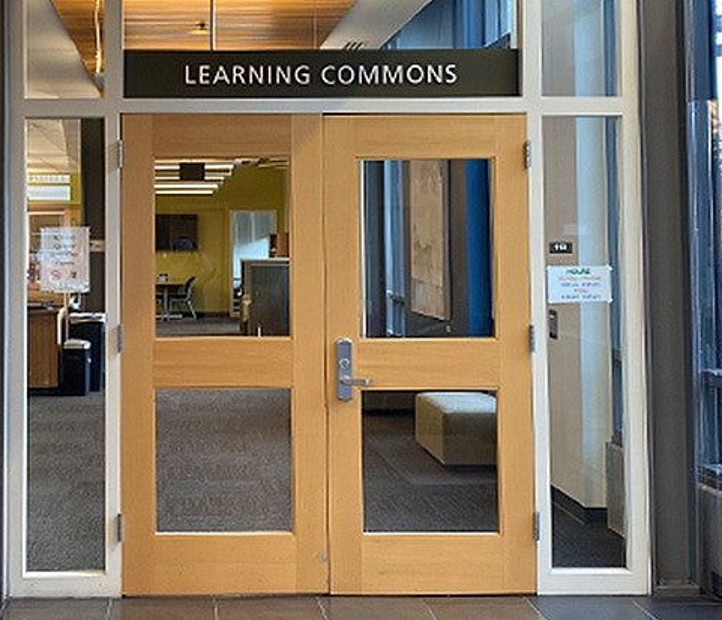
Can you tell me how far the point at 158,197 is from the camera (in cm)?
538

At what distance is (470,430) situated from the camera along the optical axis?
5.50 metres

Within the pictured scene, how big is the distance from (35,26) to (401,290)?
206 centimetres

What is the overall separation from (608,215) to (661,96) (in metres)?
0.59

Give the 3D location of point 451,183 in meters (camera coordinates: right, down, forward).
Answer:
(0.41, -0.58, 5.48)

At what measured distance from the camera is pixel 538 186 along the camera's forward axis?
18.0 feet

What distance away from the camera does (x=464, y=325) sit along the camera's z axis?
5.48m

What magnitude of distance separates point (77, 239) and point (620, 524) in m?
2.82

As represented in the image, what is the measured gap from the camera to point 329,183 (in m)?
5.45

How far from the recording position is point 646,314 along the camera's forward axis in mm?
5509

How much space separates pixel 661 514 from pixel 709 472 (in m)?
0.29

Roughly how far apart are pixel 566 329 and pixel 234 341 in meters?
1.54

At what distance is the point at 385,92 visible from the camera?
544cm

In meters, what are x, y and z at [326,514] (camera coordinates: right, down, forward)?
(-0.16, 0.93, 5.41)

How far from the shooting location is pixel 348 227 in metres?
5.46

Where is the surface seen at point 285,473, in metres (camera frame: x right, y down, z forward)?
(-0.34, 0.75, 5.43)

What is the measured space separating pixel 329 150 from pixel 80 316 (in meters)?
1.37

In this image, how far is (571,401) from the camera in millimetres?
5573
